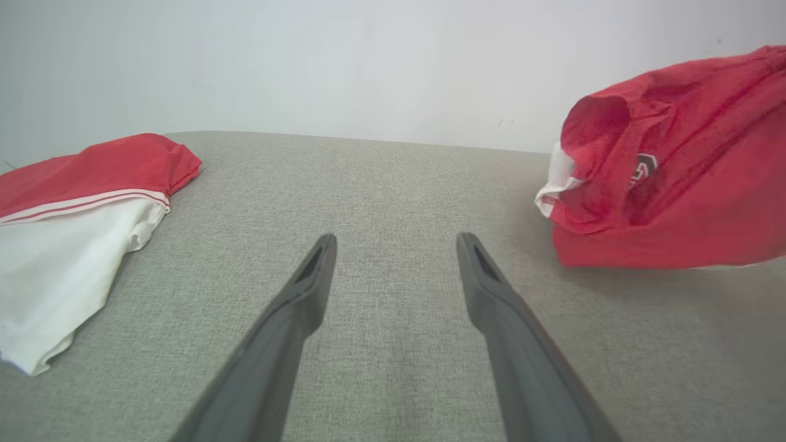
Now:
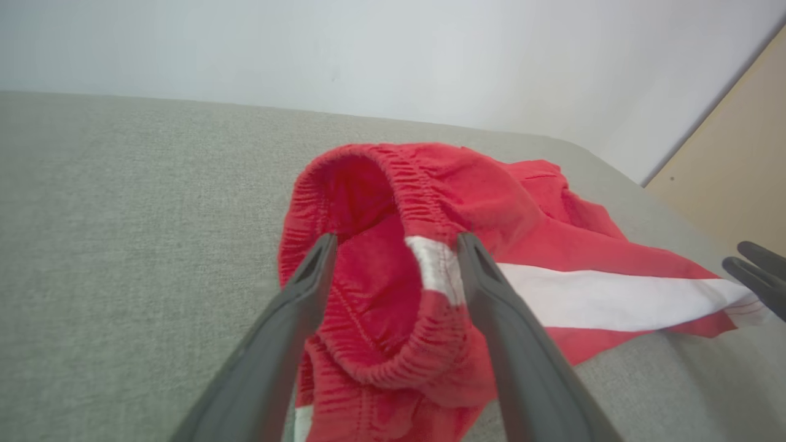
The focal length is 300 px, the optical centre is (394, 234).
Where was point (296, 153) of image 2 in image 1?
[499, 171]
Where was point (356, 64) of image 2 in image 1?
[522, 108]
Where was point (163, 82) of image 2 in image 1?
[382, 132]
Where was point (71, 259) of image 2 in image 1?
[407, 216]
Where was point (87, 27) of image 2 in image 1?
[345, 99]
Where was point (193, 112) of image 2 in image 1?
[427, 148]
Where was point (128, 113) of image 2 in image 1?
[394, 149]
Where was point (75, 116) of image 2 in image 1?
[371, 150]
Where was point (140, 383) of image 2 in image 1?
[458, 272]
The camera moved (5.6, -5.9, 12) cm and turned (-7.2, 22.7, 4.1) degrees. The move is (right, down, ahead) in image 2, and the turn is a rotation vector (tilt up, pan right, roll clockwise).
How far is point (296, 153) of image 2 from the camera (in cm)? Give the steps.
In image 1: (499, 171)
Lens distortion: small
Without the rotation = (499, 171) rotated by (7.2, -22.7, -4.1) degrees = (372, 131)
Shift in x = 372 - 296 = 76 px
Pixels from centre = 372 - 394 = -22 px
Depth = (focal length × move right - pixels from centre × move ahead) / shift = (300 × 5.6 - (-22) × 12) / 76 = (1680 - (-264)) / 76 = 1944 / 76 = 25.6 cm
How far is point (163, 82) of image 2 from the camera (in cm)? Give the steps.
In image 1: (382, 132)
Lens distortion: too large to triangulate
Depth by eye ≈ 41.0 cm
